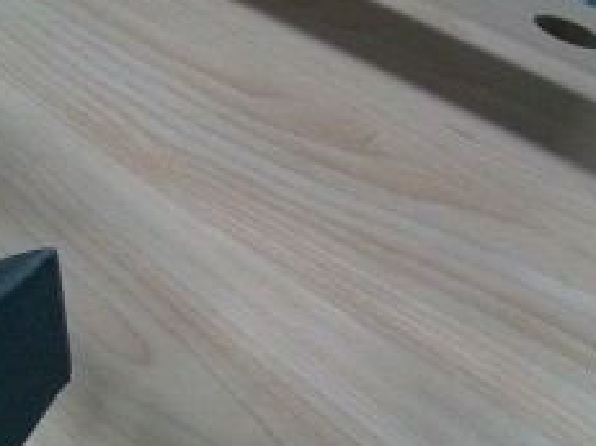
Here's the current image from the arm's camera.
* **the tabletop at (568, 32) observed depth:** 18.6 in
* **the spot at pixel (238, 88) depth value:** 12.0 in
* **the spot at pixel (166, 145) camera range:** 10.1 in
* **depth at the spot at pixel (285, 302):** 8.1 in
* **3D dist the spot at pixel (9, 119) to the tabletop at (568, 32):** 17.1 in
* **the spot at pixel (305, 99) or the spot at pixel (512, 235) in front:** the spot at pixel (512, 235)
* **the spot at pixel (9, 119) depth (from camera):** 9.7 in
